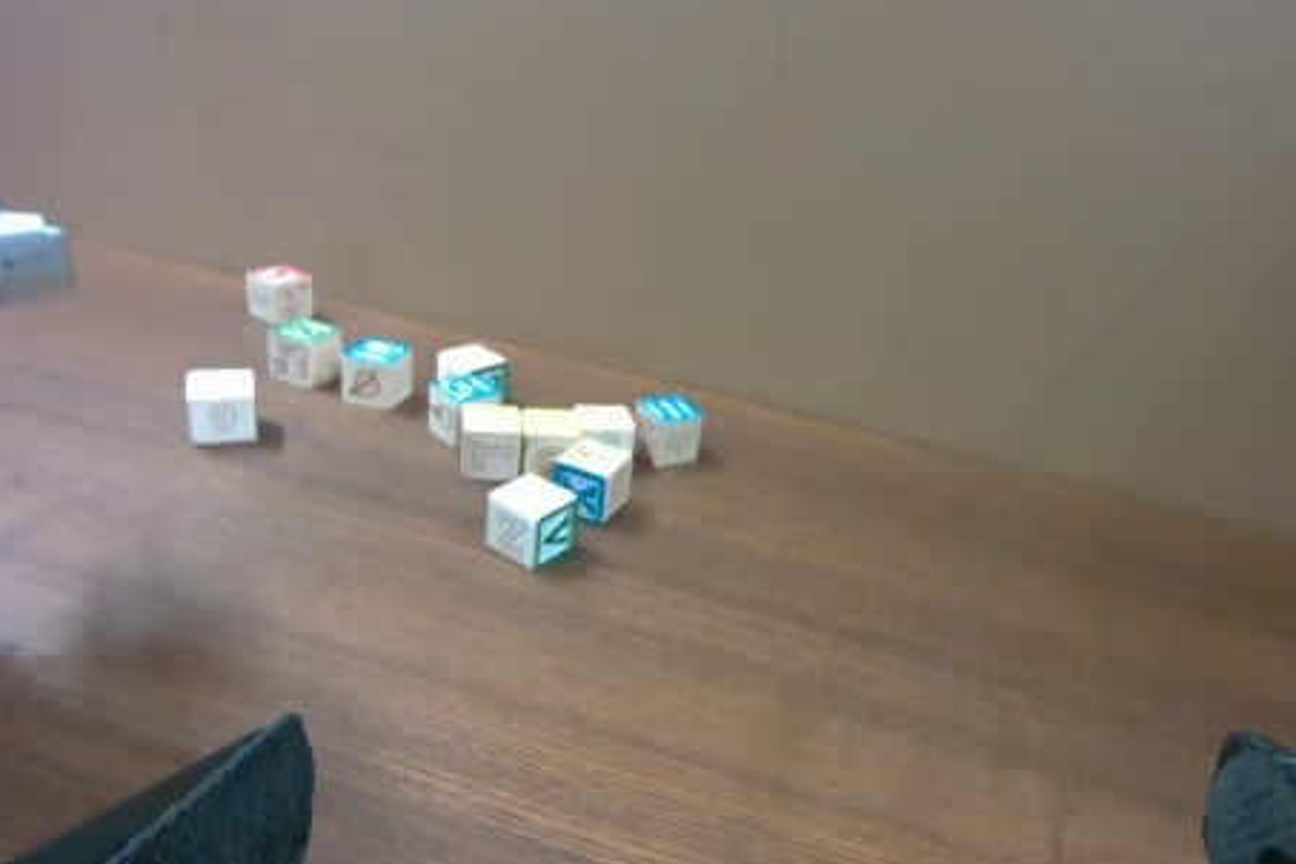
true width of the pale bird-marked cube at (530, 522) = 41 millimeters
